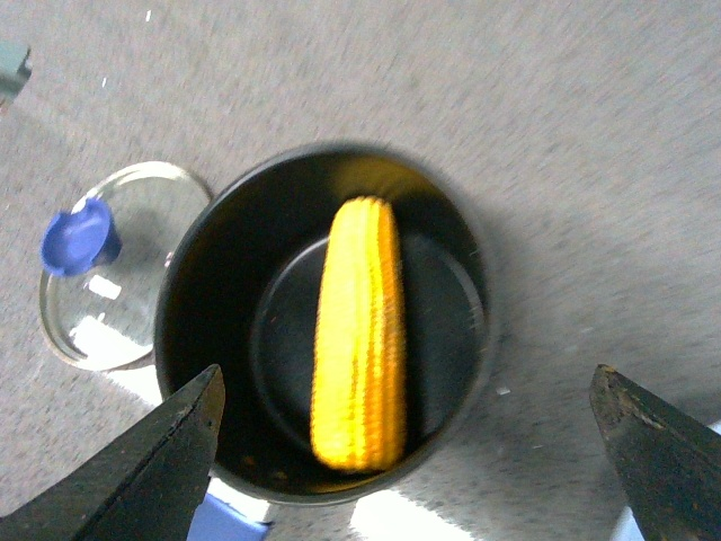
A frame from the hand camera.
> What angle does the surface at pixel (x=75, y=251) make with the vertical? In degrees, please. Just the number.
83
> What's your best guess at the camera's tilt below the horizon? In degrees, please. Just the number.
64
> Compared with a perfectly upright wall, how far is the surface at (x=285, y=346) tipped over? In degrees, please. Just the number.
88
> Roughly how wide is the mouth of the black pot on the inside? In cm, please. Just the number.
15.8
